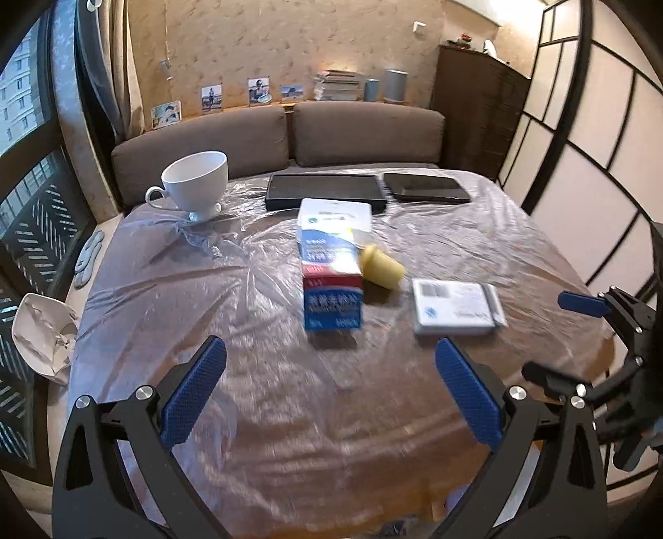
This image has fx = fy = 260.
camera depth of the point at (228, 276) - 232 mm
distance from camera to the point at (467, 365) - 81 mm
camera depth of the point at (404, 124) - 1212 mm
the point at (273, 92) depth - 1120 mm
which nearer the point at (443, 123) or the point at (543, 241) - the point at (543, 241)
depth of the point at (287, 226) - 285 mm
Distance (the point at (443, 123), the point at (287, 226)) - 1503 mm
